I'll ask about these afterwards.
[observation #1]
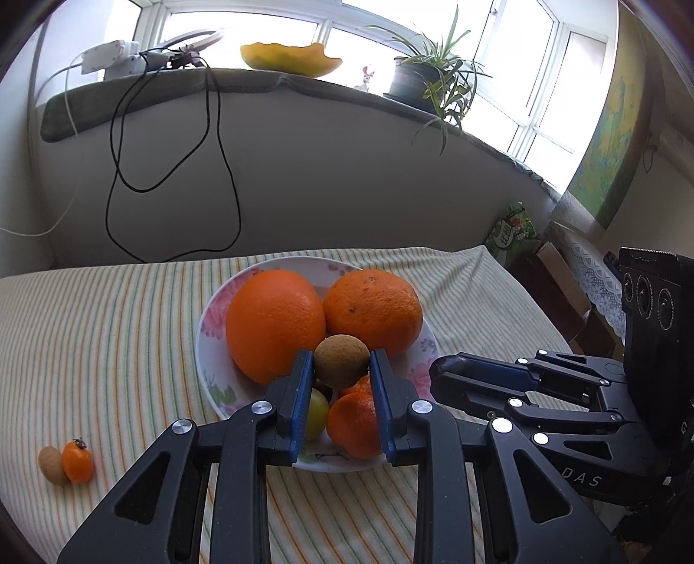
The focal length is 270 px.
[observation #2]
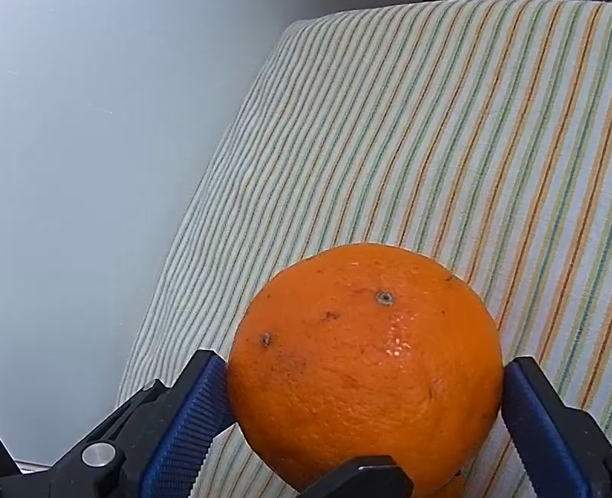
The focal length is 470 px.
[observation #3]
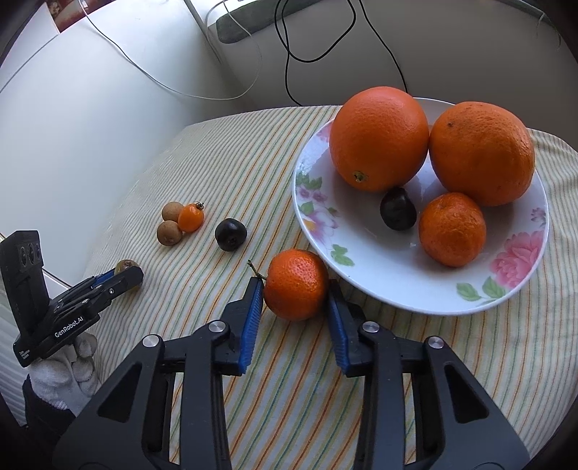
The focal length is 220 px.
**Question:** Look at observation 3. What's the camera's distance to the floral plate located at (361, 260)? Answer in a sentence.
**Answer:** The floral plate located at (361, 260) lies at roughly 106 millimetres from the camera.

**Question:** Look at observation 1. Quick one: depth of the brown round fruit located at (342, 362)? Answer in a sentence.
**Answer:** The brown round fruit located at (342, 362) has a depth from the camera of 115 millimetres.

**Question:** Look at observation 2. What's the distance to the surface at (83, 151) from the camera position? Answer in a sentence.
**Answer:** The photo places the surface at (83, 151) at a depth of 301 millimetres.

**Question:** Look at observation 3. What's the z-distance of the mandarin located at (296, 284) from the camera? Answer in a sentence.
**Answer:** By my estimate, the mandarin located at (296, 284) is 101 millimetres from the camera.

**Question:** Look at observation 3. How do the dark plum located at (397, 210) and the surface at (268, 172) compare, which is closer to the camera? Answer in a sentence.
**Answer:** Depth-wise, of the dark plum located at (397, 210) and the surface at (268, 172), the nearer is the dark plum located at (397, 210).

